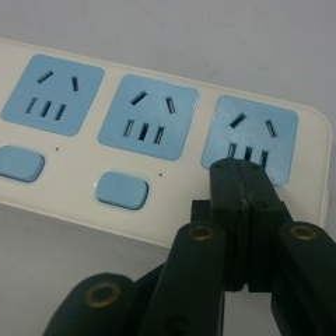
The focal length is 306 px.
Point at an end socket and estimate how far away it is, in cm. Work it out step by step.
Position in the image: (251, 137)
Edge pixels: (210, 129), (293, 150)
Span in pixels = √((293 - 210)² + (150 - 129)²) = 86 px
Real span ≈ 3.4 cm
Distance = focal length × real span / span in pixels = 306 × 3.4 / 86 = 12.1 cm
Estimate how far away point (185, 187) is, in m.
0.113
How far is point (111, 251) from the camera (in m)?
0.133
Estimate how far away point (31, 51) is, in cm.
13.4
